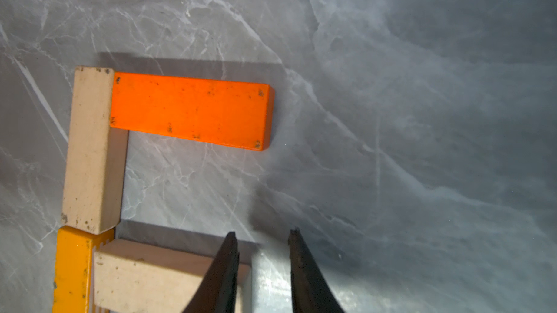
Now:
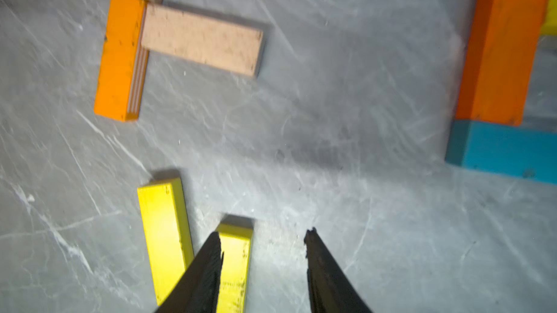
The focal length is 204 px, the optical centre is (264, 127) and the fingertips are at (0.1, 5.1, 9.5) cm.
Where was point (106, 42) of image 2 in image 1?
[56, 288]
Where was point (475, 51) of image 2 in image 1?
out of view
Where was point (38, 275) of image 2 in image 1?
out of view
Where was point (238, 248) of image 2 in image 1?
out of view
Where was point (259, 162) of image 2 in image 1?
out of view
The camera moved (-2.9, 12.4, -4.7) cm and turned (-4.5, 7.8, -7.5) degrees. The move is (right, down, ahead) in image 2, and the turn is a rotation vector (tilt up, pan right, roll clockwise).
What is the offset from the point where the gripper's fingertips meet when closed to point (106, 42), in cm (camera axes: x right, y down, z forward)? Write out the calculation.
Same point in image 1: (56, 288)
Lens distortion: small
Without the rotation = (56, 288) rotated by (4.5, -7.8, 7.5) degrees = (-17, 255)
Parallax in y = 255 - 42 = 213 px
Pixels from centre = 255 - 127 = 128 px
Depth = (focal length · move down - pixels from centre · move ahead) / parallax = (204 · 12.4 - 128 · (-4.7)) / 213 = (2529.6 - (-601.6)) / 213 = 3131.2 / 213 = 14.7 cm
Right of the camera ≈ -11.4 cm
Down from the camera ≈ -5.7 cm
From the fingertips = (right, down, depth) - fingertips = (-11.4, -5.7, 14.7) - (0.1, 5.1, 9.5) = (-11.5, -10.8, 5.2) cm
Between the fingers? no
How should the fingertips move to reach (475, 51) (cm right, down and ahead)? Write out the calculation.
Same point in image 1: out of view, so can't triangulate
Depth by eye ≈ 13.3 cm
Right of the camera ≈ 13.8 cm
Down from the camera ≈ -4.6 cm
From the fingertips = (right, down, depth) - fingertips = (13.8, -4.6, 13.3) - (0.1, 5.1, 9.5) = (13.7, -9.7, 3.8) cm
Between the fingers? no
